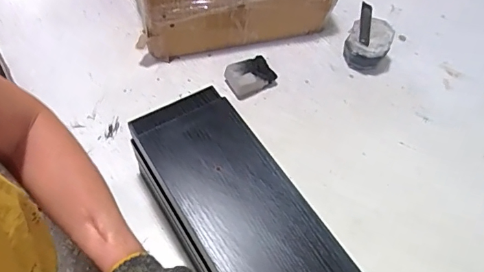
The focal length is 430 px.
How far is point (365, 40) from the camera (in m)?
0.669
